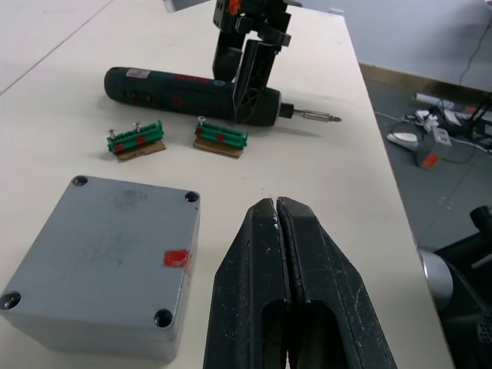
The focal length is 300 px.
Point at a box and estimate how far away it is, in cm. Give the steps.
Position in the image: (104, 254)
Endpoints: (87, 352), (112, 179)
Size in pixels = √((112 - 87)² + (352 - 179)²) = 175 px
True size ≈ 8.8 cm
Depth = focal length × true size / size in pixels = 300 × 8.8 / 175 = 15.1 cm
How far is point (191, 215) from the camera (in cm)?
16.1
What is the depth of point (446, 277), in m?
0.32
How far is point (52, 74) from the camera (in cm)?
32.4
